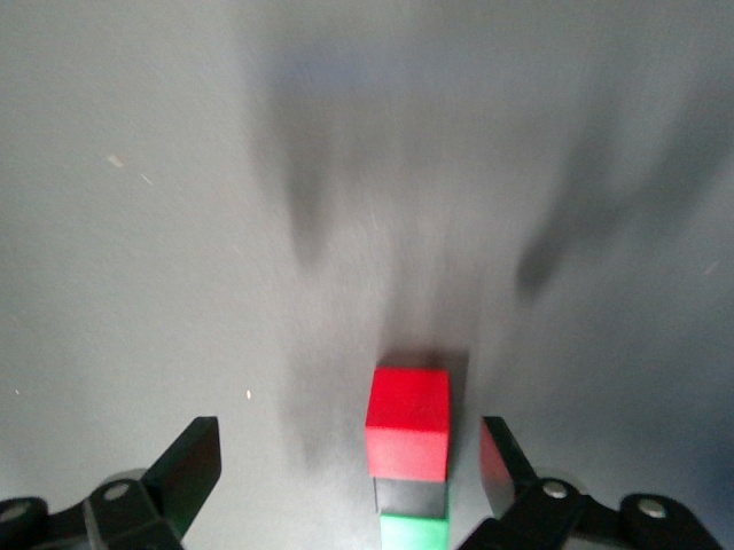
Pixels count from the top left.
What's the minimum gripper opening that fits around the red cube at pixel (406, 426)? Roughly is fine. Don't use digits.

Three centimetres.

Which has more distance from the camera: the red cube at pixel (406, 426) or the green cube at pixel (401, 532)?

The green cube.

